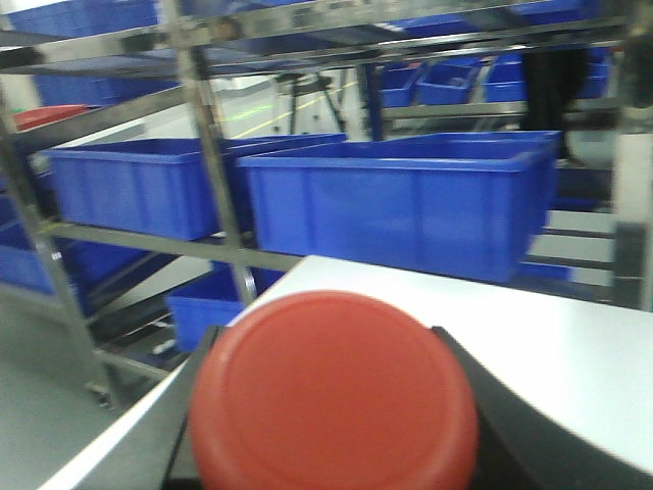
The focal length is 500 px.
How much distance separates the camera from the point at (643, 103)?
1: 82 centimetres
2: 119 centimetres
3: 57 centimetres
3
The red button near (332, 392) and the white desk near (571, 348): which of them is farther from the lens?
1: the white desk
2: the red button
1
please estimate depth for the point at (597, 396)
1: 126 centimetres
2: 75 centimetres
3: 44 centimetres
3
